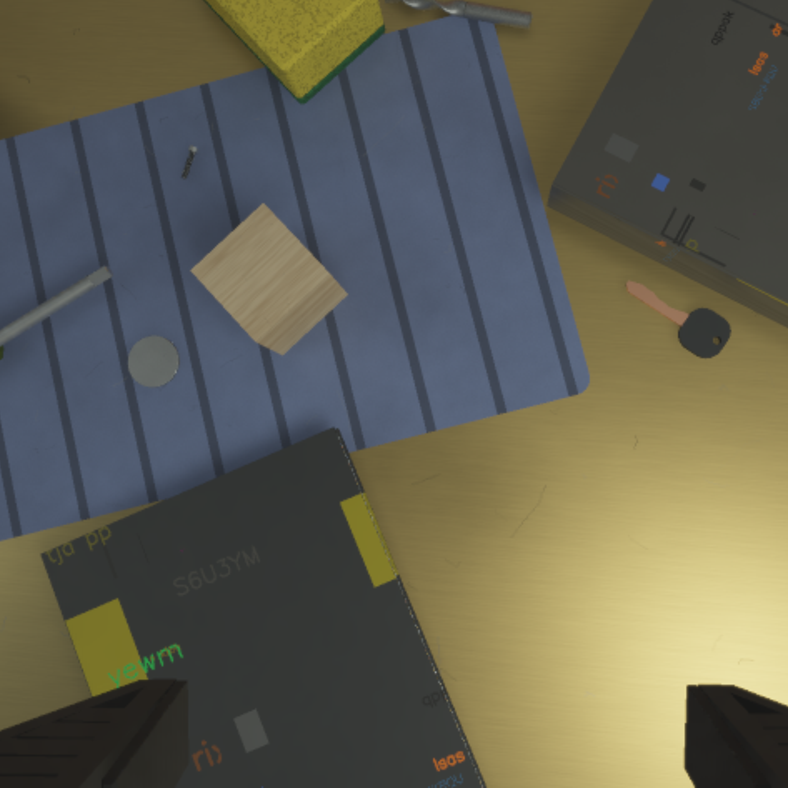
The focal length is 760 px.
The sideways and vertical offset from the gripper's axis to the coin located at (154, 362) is 0.140 metres left and 0.033 metres up.
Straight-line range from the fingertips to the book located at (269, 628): 0.277 metres.
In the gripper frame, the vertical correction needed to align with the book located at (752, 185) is 0.112 metres up.
